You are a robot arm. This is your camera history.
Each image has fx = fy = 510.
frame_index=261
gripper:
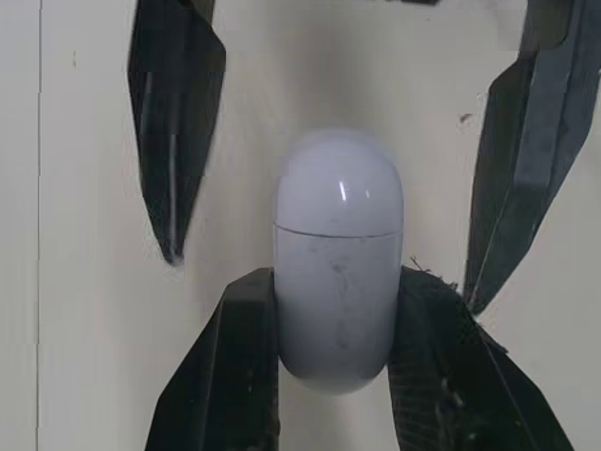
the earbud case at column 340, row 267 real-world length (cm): 4.3
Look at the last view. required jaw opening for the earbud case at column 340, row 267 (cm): 2.0
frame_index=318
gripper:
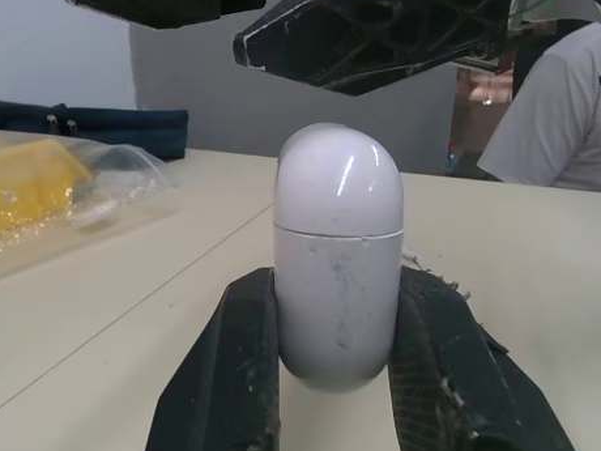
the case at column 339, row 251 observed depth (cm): 7.7
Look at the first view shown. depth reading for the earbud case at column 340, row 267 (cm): 7.6
